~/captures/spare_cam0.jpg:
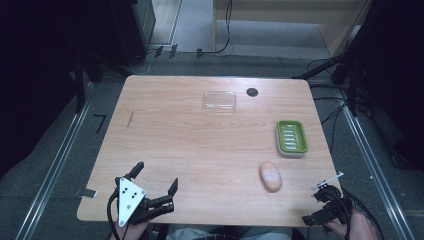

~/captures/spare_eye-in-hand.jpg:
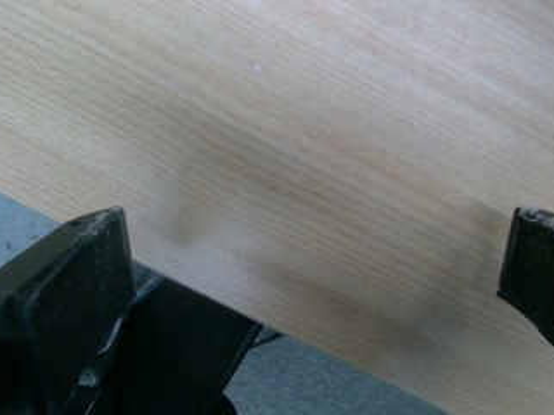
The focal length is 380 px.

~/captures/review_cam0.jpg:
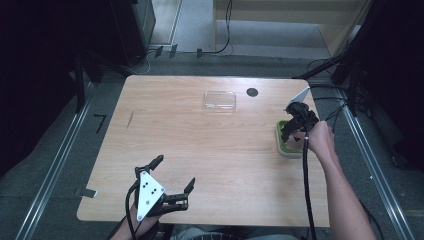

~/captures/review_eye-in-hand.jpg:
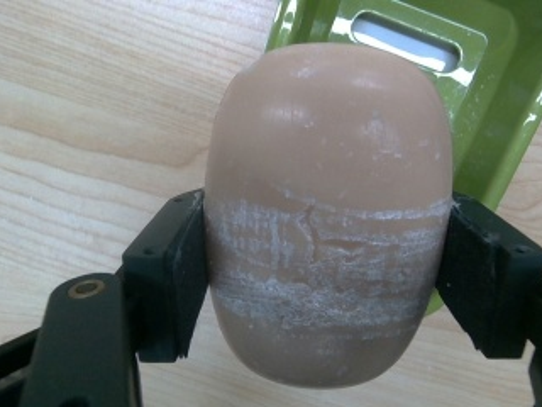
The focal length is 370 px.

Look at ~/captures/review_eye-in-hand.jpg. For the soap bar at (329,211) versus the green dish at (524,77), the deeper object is the green dish.
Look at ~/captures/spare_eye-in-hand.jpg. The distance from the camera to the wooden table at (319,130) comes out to 9.9 cm.
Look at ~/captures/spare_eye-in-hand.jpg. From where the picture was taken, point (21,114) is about 10.8 cm away.
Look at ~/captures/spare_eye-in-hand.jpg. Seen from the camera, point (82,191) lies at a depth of 11.1 cm.
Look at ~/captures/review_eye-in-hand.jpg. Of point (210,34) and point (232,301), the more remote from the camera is point (210,34).
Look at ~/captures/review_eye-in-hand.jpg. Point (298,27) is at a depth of 11.9 cm.
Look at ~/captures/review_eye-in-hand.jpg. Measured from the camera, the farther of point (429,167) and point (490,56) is point (490,56).
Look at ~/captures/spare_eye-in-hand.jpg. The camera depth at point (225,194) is 10.6 cm.
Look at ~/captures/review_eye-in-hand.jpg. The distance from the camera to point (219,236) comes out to 8.2 cm.
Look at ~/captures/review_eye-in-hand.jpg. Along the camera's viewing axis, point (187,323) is 7.6 cm out.
